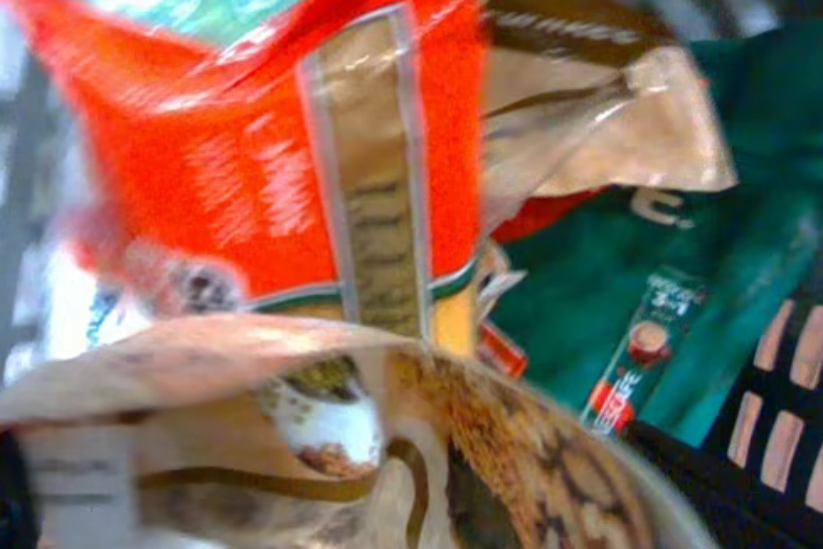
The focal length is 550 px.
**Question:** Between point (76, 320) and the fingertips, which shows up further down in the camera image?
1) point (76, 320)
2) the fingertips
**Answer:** 2

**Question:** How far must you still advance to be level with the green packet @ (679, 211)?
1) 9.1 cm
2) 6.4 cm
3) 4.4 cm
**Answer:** 1

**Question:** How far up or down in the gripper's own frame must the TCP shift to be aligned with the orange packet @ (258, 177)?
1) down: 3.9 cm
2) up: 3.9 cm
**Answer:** 2

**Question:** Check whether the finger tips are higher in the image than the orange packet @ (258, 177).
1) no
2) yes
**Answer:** 1

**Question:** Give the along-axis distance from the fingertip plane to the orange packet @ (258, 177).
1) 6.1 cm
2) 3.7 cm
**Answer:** 2

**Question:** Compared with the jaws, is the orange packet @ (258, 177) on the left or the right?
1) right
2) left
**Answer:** 2

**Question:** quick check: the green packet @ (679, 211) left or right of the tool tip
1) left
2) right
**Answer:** 2

